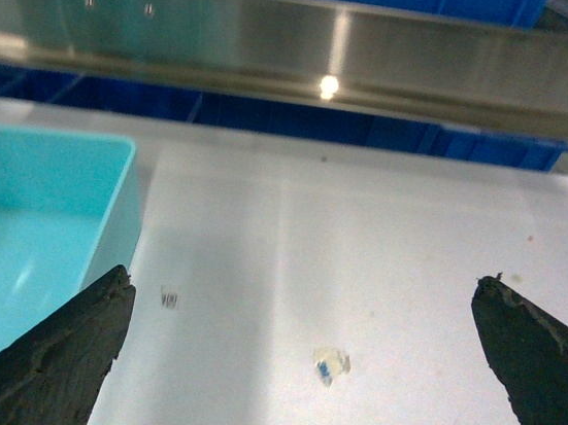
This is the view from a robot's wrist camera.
The forward distance from the fingertips along the tool axis to the turquoise bin is 241 millimeters.
The side-to-side move that centers the gripper on the turquoise bin is 228 millimeters left.
